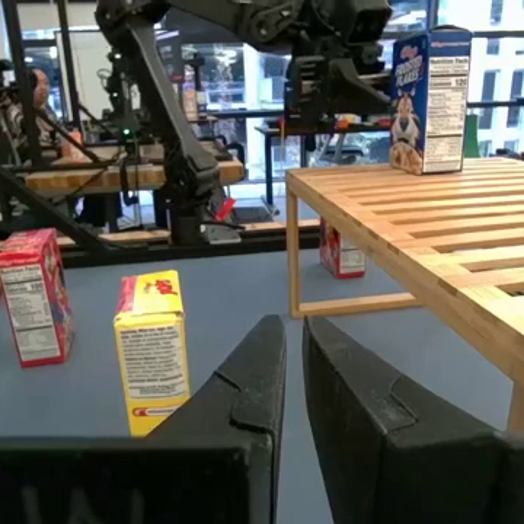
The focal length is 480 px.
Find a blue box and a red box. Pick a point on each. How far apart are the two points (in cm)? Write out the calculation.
Blue box: at (431, 53), depth ≈ 39.5 cm
Red box: at (28, 253), depth ≈ 43.4 cm
Offset in the image plane ≈ 39.4 cm
Depth offset = 43.4 − 39.5 = 3.9 cm
Distance = √(offset in the image plane² + depth offset²) = √(39.4² + 3.9²) = 39.6 cm
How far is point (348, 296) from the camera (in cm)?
60.9
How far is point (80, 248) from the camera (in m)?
0.771
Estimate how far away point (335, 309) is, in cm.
56.0
